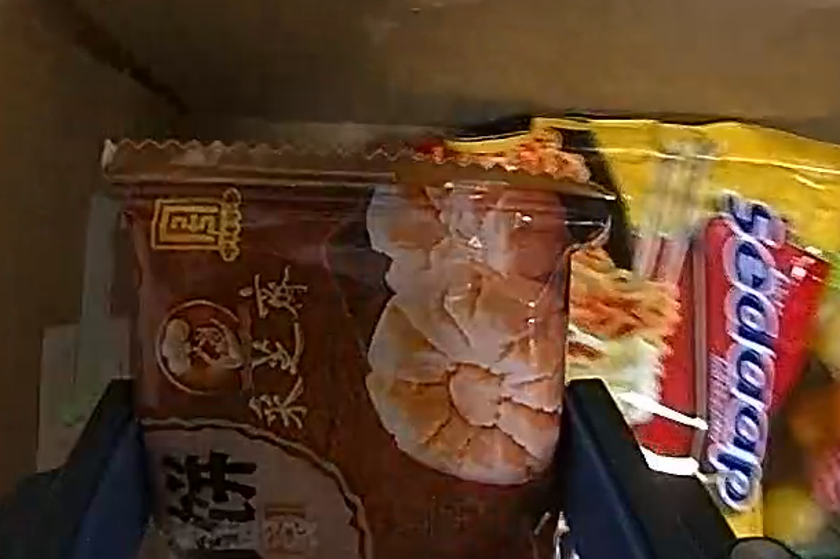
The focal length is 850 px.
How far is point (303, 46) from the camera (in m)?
0.14
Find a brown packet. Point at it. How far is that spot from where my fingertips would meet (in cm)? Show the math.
Where the fingertips would meet: pixel (347, 394), depth ≈ 13.1 cm
Brown packet: pixel (347, 328), depth ≈ 10.0 cm
Forward = object depth - fingertip depth = 10.0 - 13.1 = -3.1 cm
Right of the fingertips ≈ 0.0 cm
Down from the fingertips ≈ -1.6 cm
Distance = √(forward² + right² + down²) = √((-3.1)² + 0.0² + (-1.6)²) = 3.5 cm
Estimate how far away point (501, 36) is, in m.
0.13
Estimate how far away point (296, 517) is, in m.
0.10
